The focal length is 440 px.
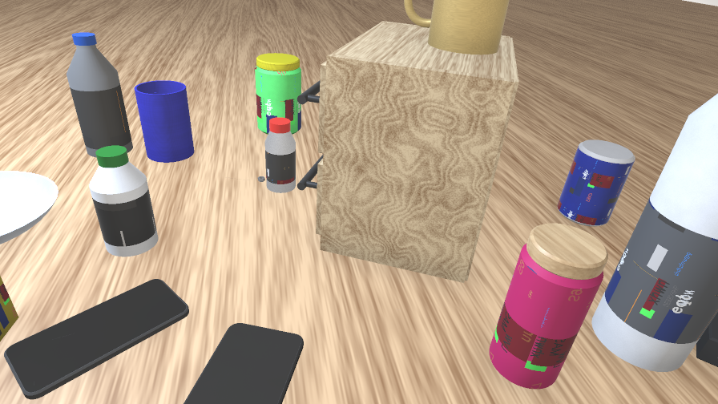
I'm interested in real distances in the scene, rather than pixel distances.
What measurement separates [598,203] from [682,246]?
0.882 ft

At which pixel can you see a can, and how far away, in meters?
(594, 182), 0.617 meters

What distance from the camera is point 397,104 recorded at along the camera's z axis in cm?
44.0

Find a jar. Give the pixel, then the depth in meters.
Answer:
(278,90), 0.803 meters

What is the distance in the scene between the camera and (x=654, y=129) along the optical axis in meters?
1.051

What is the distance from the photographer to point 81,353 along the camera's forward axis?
1.284 feet

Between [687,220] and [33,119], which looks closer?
[687,220]

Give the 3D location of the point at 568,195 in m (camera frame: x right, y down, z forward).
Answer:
(0.310, -0.010, 0.654)

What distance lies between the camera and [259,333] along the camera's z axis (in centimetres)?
42.5

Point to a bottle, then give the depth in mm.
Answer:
(280, 156), 640 mm

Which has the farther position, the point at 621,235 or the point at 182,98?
the point at 182,98

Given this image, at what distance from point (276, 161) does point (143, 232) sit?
20.6 cm

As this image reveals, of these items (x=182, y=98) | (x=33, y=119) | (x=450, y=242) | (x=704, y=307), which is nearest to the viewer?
(x=704, y=307)

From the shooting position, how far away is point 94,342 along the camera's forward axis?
403 mm

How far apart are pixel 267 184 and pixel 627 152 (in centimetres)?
52.1

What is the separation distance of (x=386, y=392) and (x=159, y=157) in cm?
54.1

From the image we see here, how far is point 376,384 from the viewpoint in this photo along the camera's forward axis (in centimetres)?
39.6

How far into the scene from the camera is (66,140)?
77.1cm

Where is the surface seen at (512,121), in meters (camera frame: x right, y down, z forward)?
(0.356, -0.187, 1.027)

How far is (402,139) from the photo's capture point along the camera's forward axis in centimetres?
45.7
